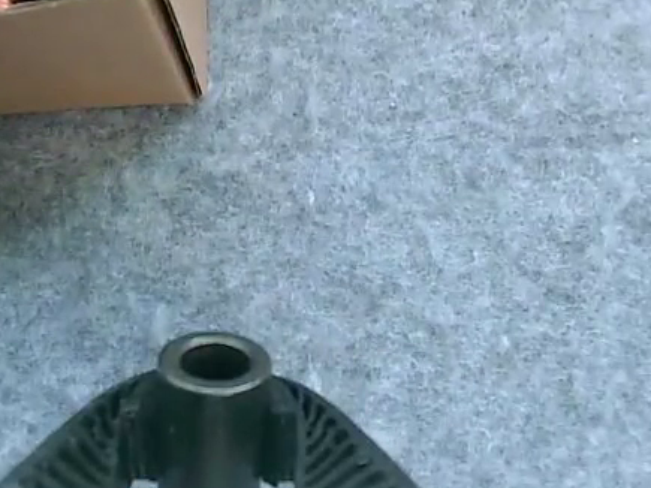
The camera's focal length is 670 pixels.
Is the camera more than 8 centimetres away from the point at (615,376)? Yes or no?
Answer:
yes
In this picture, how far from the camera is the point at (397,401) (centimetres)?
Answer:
17.4 centimetres from the camera.
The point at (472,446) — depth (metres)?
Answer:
It's 0.170 metres away.
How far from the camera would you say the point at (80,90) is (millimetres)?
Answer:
The depth is 179 millimetres.
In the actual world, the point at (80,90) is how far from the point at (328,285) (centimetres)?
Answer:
Approximately 8.4 centimetres.
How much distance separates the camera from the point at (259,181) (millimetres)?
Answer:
Roughly 189 millimetres from the viewpoint.
